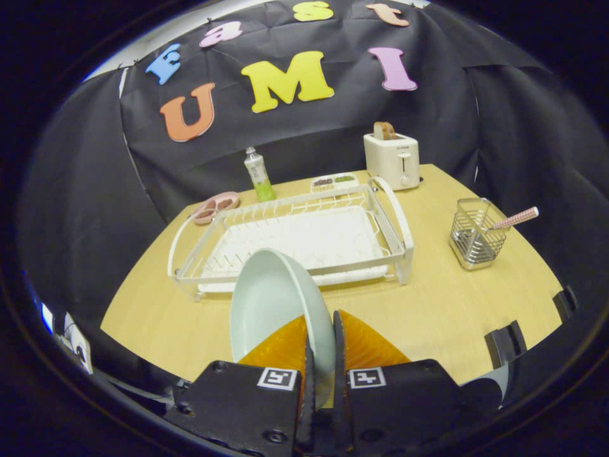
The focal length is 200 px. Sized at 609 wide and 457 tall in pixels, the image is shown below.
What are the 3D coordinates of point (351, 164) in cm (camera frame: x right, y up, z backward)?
(19.8, 31.7, -82.6)

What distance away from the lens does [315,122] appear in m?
0.73

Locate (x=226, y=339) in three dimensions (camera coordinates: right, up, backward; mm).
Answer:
(-130, -199, -262)

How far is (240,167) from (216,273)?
0.63 meters

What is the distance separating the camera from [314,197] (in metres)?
0.49

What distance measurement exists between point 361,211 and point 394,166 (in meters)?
0.19

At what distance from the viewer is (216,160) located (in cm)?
83.9

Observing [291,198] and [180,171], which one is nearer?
[291,198]

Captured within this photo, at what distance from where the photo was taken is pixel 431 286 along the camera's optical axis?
0.26 metres

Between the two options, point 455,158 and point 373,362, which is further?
point 455,158

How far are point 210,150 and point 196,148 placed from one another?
0.09 m

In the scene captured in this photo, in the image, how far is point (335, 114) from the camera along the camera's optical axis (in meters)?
0.70

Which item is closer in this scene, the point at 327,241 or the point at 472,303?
the point at 472,303

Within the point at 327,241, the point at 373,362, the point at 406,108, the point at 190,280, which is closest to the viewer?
the point at 373,362

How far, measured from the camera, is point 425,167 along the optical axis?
0.70 m

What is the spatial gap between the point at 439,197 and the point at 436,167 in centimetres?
32.0

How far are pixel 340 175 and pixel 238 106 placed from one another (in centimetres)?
56.9

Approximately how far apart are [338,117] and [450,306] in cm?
81.8

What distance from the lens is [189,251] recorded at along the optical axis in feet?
1.71

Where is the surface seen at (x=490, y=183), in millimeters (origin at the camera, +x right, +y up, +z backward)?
(888, 264, -654)

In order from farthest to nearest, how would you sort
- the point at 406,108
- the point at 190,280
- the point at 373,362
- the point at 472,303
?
the point at 406,108
the point at 190,280
the point at 472,303
the point at 373,362

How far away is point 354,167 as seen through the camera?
0.83 meters

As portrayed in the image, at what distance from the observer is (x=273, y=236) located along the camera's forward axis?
0.48m
